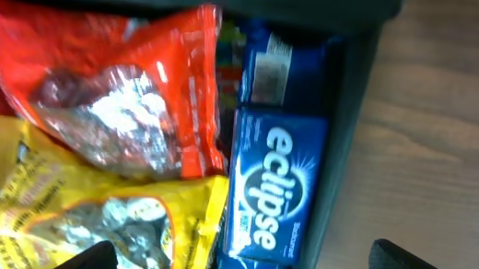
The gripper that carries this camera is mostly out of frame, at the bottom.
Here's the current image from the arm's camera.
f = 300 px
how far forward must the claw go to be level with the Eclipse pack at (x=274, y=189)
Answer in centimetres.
4.5cm
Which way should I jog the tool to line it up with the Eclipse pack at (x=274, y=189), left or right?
Right
